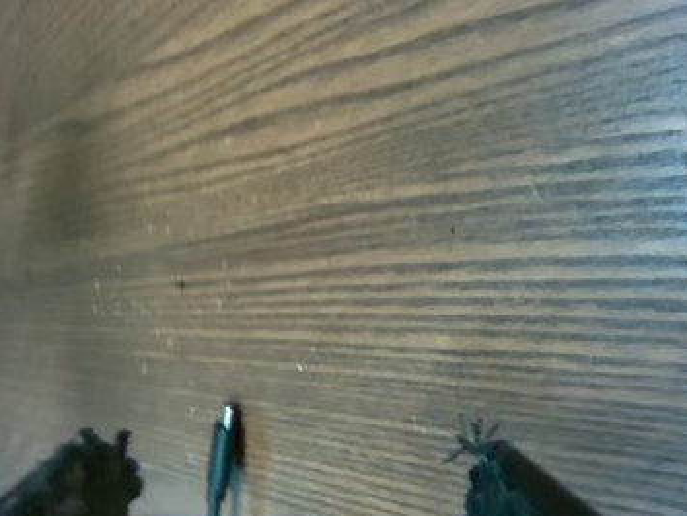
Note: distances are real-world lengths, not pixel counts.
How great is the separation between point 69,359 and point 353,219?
0.645 feet

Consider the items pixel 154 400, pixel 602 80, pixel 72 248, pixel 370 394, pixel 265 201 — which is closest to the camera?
pixel 602 80

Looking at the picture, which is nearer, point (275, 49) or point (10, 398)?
point (275, 49)

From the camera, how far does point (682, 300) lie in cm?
12.1

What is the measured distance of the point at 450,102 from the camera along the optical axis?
14.9cm

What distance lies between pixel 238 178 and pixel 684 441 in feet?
0.462

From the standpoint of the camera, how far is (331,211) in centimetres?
17.7

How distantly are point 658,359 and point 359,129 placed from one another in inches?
3.50

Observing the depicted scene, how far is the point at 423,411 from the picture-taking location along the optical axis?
0.162 meters

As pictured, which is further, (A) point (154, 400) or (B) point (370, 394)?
(A) point (154, 400)

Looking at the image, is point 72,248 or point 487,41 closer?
point 487,41

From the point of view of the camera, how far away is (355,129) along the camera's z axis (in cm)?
16.9

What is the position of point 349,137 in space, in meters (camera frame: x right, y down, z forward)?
(0.001, -0.033, 0.171)

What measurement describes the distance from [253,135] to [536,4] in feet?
0.311

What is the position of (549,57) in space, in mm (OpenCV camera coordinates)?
(43, -42, 133)

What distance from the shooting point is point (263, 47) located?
7.49 inches

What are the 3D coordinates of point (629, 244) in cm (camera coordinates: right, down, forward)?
(5.5, -0.3, 12.6)

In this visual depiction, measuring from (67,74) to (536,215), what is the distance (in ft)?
0.765

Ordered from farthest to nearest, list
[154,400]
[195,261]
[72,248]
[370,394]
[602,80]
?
[72,248] > [154,400] > [195,261] > [370,394] > [602,80]

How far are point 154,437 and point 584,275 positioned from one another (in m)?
0.187

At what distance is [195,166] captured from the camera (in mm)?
219

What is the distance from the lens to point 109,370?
274 mm

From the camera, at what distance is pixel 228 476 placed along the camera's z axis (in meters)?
0.214
